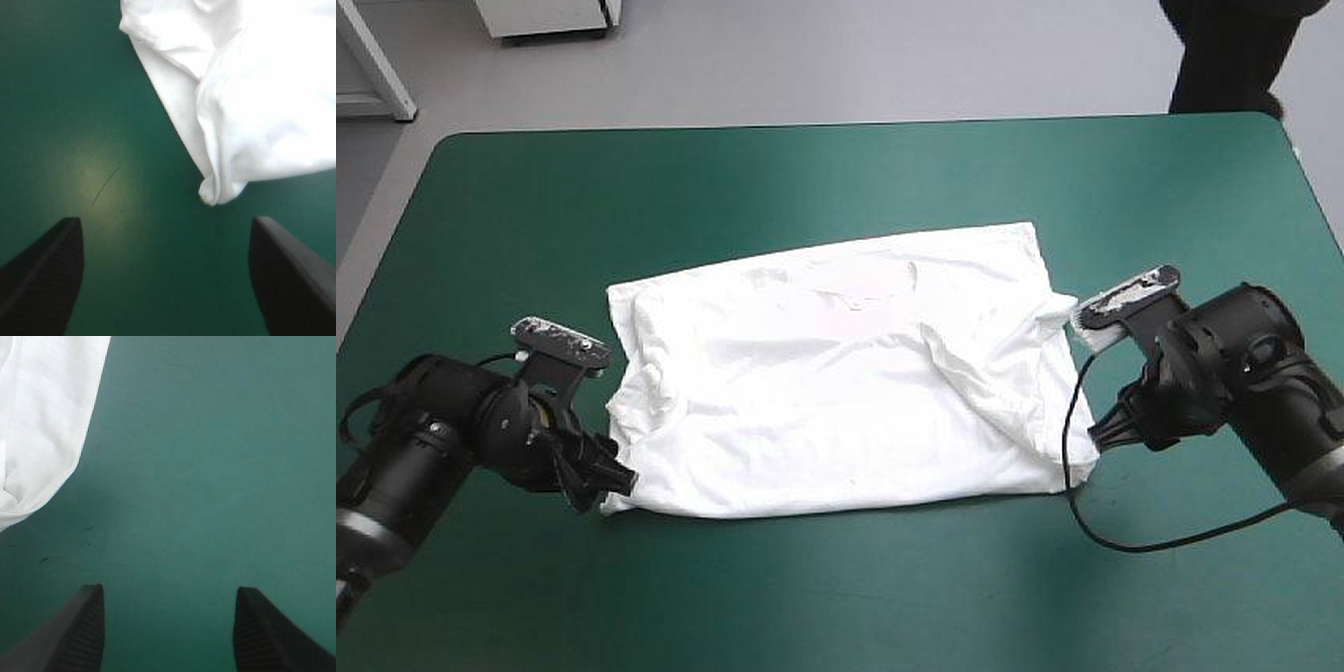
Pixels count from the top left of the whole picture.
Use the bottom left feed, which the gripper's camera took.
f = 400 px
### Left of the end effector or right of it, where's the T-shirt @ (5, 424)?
Left

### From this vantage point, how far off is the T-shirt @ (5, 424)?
224 millimetres

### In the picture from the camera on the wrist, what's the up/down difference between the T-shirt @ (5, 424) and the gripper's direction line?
Up by 39 millimetres

